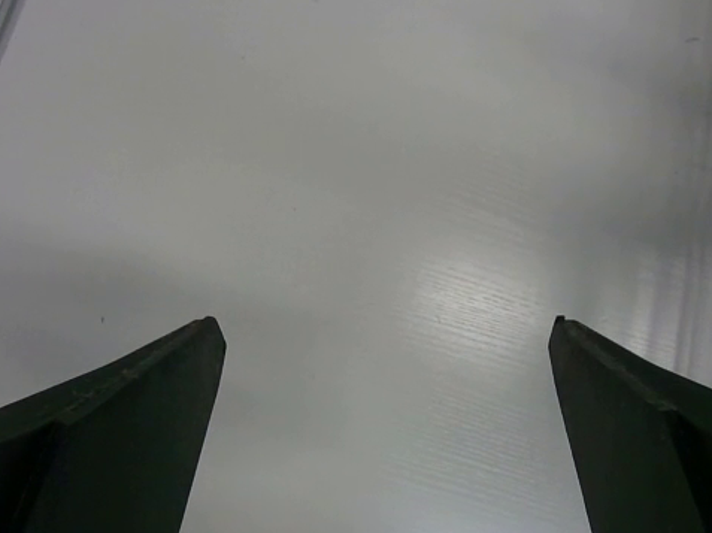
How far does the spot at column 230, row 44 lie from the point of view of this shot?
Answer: 36.5 centimetres
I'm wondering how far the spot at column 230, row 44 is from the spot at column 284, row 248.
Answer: 13.0 centimetres
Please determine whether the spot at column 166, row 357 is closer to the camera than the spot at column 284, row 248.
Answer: Yep
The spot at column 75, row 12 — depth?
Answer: 36.1 centimetres
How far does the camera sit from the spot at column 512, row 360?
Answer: 35.8 centimetres
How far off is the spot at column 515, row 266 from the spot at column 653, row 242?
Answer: 9.7 centimetres
